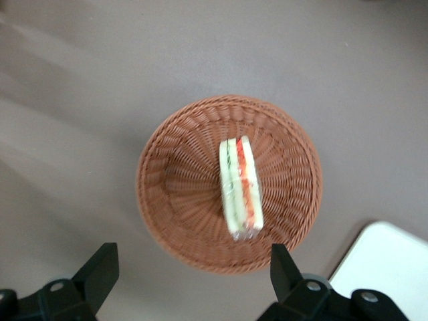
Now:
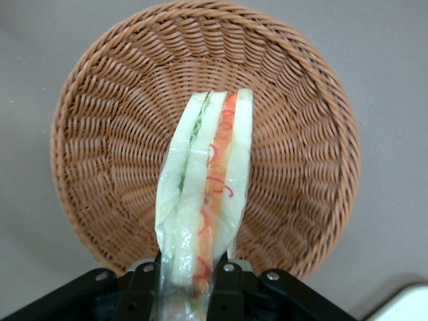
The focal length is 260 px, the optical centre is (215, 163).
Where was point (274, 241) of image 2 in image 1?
[282, 219]
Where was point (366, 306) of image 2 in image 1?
[345, 245]
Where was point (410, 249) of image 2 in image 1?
[361, 204]
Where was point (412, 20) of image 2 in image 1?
[329, 78]
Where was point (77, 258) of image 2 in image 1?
[155, 266]
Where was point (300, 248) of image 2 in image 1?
[299, 219]
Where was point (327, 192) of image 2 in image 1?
[306, 184]
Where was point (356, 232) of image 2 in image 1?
[329, 202]
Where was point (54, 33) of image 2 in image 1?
[114, 123]
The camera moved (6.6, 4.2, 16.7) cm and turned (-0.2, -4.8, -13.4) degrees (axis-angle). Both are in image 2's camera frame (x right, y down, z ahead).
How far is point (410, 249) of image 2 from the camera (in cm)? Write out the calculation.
Same point in image 1: (361, 204)
Lens distortion: small
Without the rotation = (361, 204) rotated by (0.2, 4.8, 13.4) degrees = (376, 242)
Disparity in x = 376 - 410 = -34 px
Pixels from centre = 376 - 215 = 161 px
Depth = (focal length * move right - pixels from centre * move ahead) / disparity = (260 * 6.6 - 161 * 16.7) / (-34) = (1716 - 2688.7) / (-34) = -972.7 / (-34) = 28.6 cm
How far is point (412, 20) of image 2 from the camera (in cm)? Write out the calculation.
Same point in image 1: (329, 78)
Lens distortion: small
Without the rotation = (329, 78) rotated by (0.2, 4.8, 13.4) degrees = (374, 106)
Disparity in y = 106 - 20 = 86 px
Pixels from centre = 106 - 163 = -57 px
Depth = (focal length * move down - pixels from centre * move ahead) / disparity = (260 * 4.2 - (-57) * 16.7) / 86 = (1092 - (-951.9)) / 86 = 2043.9 / 86 = 23.8 cm
